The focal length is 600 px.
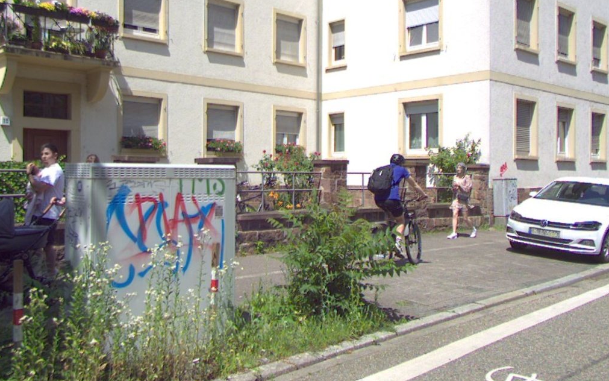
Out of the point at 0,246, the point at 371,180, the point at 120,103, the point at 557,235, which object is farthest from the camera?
the point at 120,103

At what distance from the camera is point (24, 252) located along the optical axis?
19.8 ft

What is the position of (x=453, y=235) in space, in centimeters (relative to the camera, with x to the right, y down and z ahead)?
(325, 95, 1382)

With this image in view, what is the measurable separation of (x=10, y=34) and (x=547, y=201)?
11.5m

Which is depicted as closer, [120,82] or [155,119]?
[120,82]

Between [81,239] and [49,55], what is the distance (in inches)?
383

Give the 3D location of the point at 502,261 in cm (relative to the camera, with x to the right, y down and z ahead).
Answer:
(325, 113, 1047)

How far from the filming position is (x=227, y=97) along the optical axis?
17588mm

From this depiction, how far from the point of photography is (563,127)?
20.5 metres

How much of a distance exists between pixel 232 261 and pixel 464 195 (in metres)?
6.54

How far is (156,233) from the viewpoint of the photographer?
475cm

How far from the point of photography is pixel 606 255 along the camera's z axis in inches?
444

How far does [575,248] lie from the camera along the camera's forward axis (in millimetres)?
11128

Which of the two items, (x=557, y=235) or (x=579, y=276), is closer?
(x=579, y=276)

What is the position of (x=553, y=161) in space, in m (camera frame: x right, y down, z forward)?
(7.45, -0.87, 19.08)

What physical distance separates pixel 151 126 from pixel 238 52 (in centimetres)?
371

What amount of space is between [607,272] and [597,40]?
13870mm

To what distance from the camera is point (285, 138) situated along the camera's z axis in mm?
19563

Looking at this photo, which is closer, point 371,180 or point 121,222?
point 121,222

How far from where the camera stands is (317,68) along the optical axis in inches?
792

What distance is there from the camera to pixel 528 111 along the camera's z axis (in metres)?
18.3

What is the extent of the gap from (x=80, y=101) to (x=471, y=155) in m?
10.4

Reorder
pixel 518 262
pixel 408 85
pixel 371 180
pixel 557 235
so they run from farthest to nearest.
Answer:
pixel 408 85
pixel 557 235
pixel 518 262
pixel 371 180
